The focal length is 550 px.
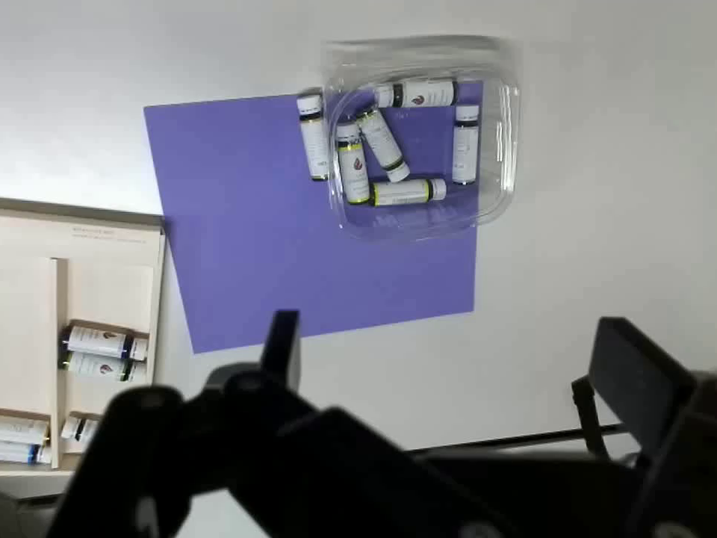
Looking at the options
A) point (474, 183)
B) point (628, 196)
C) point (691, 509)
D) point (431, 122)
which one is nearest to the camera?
point (691, 509)

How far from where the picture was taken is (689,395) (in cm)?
12.0

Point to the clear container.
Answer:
(500, 161)

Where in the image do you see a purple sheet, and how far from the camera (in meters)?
(255, 246), 0.561 meters

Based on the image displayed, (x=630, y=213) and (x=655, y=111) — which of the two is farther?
(x=630, y=213)

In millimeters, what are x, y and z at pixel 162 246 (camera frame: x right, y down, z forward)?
(-190, -21, 525)

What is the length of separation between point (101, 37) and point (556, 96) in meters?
0.44

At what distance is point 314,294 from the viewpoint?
0.60 meters

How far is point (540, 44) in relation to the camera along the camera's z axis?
556 mm

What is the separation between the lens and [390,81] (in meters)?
0.52

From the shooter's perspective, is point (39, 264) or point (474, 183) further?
point (474, 183)

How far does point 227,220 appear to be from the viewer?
21.42 inches

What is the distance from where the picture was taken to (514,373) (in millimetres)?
711

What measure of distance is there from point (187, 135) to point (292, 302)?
204 millimetres

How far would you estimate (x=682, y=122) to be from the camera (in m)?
0.63

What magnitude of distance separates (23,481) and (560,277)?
663 mm

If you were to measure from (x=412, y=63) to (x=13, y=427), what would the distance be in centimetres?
54.8

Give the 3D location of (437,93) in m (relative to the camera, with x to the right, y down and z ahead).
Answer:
(0.074, -0.166, 0.522)

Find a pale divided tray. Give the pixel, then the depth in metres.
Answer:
(45, 232), 0.496 metres

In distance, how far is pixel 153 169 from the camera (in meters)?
0.51
